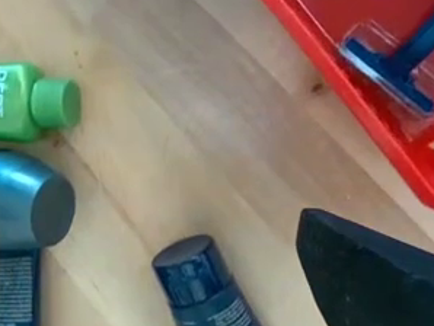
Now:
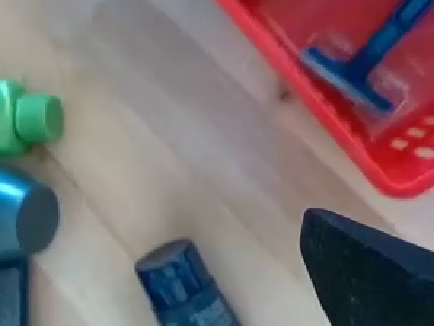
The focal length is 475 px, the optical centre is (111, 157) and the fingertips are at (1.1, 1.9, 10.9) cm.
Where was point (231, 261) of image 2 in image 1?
[252, 260]
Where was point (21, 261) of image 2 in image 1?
[34, 251]
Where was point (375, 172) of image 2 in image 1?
[414, 177]
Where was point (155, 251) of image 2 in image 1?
[173, 246]
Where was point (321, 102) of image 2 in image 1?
[358, 98]
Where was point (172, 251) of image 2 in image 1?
[192, 248]
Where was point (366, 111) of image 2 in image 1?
[406, 109]
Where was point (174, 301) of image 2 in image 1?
[192, 300]
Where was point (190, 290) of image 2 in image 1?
[209, 289]
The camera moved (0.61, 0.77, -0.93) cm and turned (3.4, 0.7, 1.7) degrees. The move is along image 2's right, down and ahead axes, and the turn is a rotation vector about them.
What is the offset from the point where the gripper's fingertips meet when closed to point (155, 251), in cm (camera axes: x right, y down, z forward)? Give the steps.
Same point in image 1: (173, 246)
Lens distortion: small
Corrected for the turn = (173, 246) rotated by (-3.4, -0.7, -1.7) degrees = (171, 274)
Disparity in y = 274 - 251 = 23 px
Pixels from centre = 274 - 157 = 117 px
Depth = (focal length * move down - pixels from centre * move ahead) / disparity = (475 * 0.77 - 117 * (-0.93)) / 23 = (365.75 - (-108.81)) / 23 = 474.56 / 23 = 20.6 cm
Right of the camera = (x - centre x) * depth / focal length = (155 - 111) * 20.6 / 475 = 1.9 cm
Down from the camera = (y - centre y) * depth / focal length = (251 - 157) * 20.6 / 475 = 4.1 cm
From the fingertips = (right, down, depth) - fingertips = (1.9, 4.1, 20.6) - (1.1, 1.9, 10.9) = (0.8, 2.2, 9.7) cm
Between the fingers? no
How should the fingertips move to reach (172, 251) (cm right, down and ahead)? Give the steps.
Same point in image 1: (192, 248)
Lens distortion: small
Corrected for the turn = (192, 248) rotated by (-3.4, -0.7, -1.7) degrees = (190, 275)
Disparity in y = 275 - 251 = 24 px
Pixels from centre = 275 - 157 = 118 px
Depth = (focal length * move down - pixels from centre * move ahead) / disparity = (475 * 0.77 - 118 * (-0.93)) / 24 = (365.75 - (-109.74)) / 24 = 475.49 / 24 = 19.8 cm
Right of the camera = (x - centre x) * depth / focal length = (172 - 111) * 19.8 / 475 = 2.5 cm
Down from the camera = (y - centre y) * depth / focal length = (251 - 157) * 19.8 / 475 = 3.9 cm
From the fingertips = (right, down, depth) - fingertips = (2.5, 3.9, 19.8) - (1.1, 1.9, 10.9) = (1.4, 2.0, 8.9) cm
Between the fingers? no
